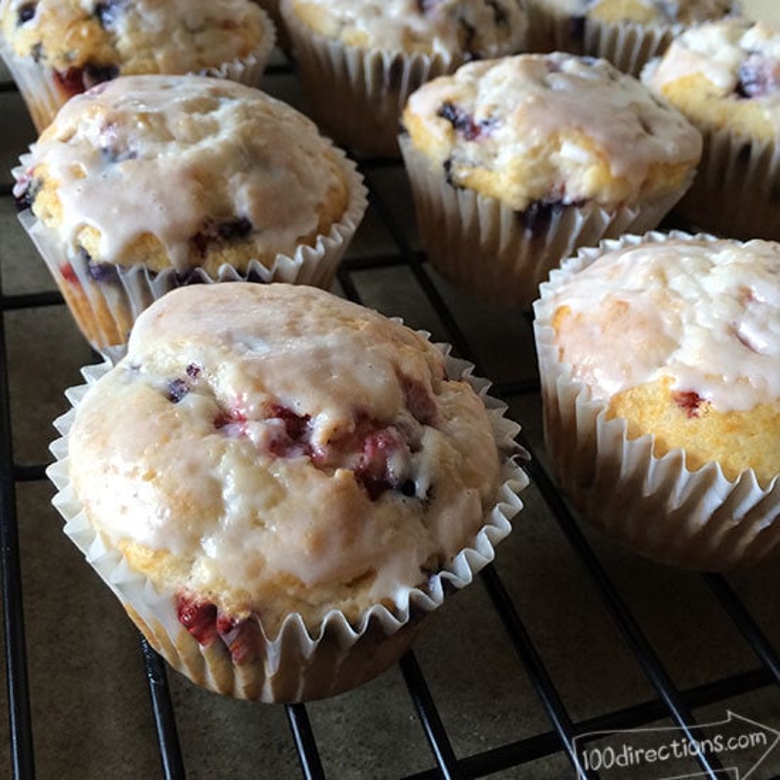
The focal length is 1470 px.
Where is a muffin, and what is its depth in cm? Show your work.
Location: (284, 487)
Edge pixels: (54, 448), (514, 512)
Size in pixels = sqrt((514 - 54)^2 + (512 - 448)^2) = 464 px
Actual size ≈ 7.0 cm
Distance = focal length * actual size / size in pixels = 1470 * 7.0 / 464 = 22.2 cm
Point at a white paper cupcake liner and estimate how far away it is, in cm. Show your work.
Location: (294, 643)
Edge pixels: (119, 600), (489, 562)
Size in pixels = sqrt((489 - 119)^2 + (600 - 562)^2) = 372 px
Actual size ≈ 5.6 cm
Distance = focal length * actual size / size in pixels = 1470 * 5.6 / 372 = 22.1 cm
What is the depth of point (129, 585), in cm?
21.3
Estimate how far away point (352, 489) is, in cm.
21.6
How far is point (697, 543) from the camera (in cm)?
26.1
